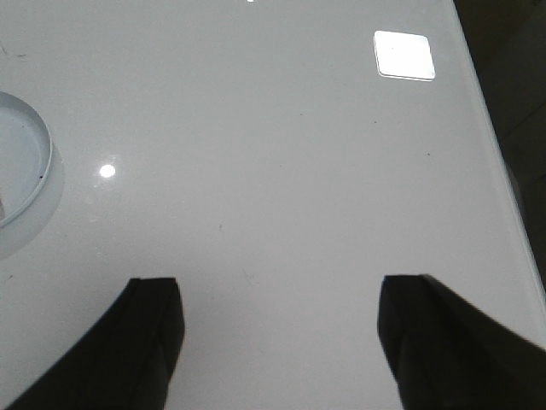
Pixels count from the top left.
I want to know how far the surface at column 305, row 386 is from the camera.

I'd estimate 384 mm.

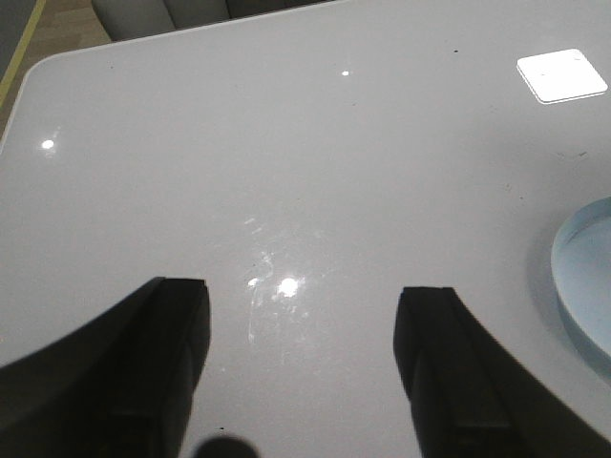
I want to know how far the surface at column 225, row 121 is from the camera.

I'd estimate 605 mm.

